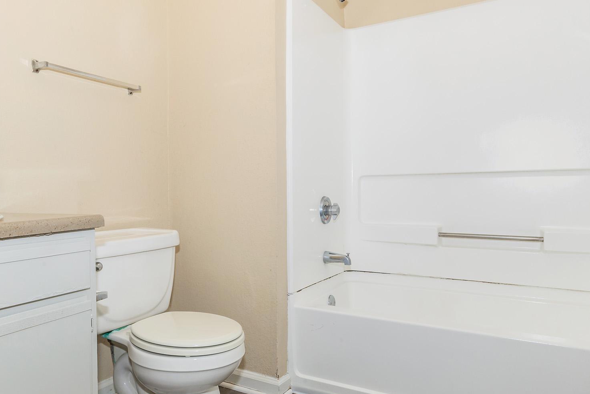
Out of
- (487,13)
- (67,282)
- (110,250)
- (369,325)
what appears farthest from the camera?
(487,13)

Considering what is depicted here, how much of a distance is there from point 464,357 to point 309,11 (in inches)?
67.1

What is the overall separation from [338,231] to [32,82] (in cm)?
167

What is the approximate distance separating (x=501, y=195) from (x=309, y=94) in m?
1.08

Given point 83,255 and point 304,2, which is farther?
point 304,2

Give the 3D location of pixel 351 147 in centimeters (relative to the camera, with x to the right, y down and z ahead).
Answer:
(32, -29, 268)

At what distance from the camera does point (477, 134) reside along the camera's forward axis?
2390 mm

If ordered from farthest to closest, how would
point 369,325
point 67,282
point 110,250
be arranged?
point 369,325, point 110,250, point 67,282

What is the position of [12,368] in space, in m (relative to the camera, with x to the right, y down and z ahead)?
(-0.70, 0.42, 1.06)

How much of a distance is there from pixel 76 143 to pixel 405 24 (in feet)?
6.00

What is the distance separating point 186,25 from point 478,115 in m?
1.55

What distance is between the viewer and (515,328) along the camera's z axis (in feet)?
7.35

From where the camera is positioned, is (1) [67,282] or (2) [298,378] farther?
(2) [298,378]

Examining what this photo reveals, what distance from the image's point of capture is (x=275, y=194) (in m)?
2.01

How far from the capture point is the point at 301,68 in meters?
2.19

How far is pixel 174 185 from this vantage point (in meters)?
2.29

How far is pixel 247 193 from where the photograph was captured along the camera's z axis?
208cm

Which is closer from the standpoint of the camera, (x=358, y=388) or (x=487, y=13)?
(x=358, y=388)

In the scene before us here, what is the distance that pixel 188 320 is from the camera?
1.67m

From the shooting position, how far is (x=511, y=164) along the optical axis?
232 centimetres

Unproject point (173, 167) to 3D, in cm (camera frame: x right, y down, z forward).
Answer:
(-64, -16, 230)

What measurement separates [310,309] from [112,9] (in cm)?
162

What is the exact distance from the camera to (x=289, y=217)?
2102mm
